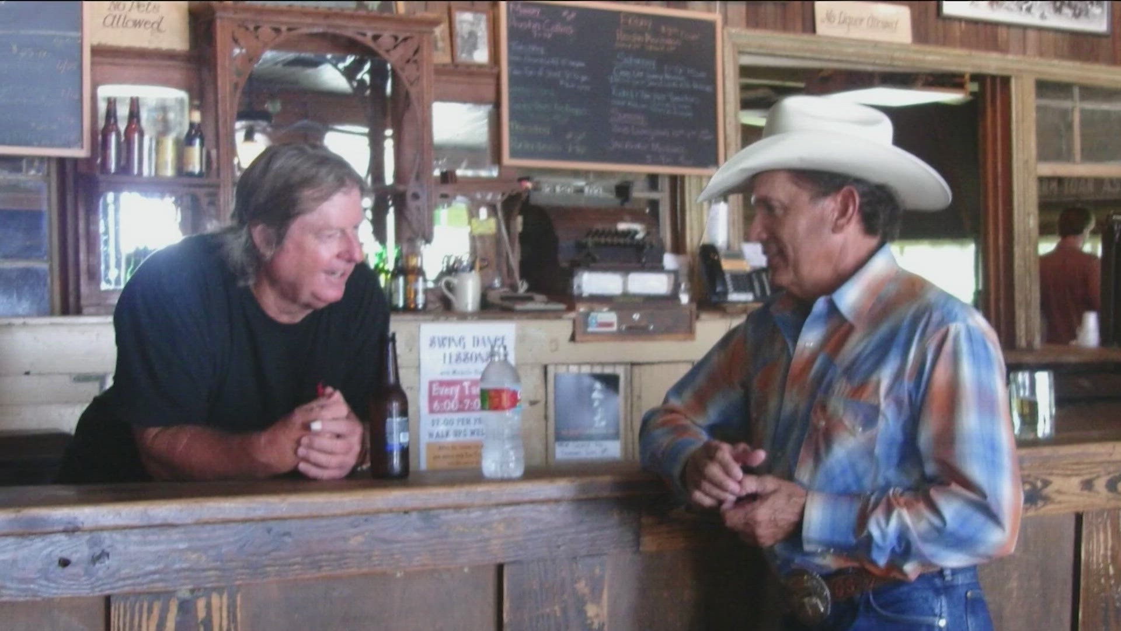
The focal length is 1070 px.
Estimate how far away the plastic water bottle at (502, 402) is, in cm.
210.2
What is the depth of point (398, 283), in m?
4.18
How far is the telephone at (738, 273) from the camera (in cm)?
458.6
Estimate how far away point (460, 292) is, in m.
4.23
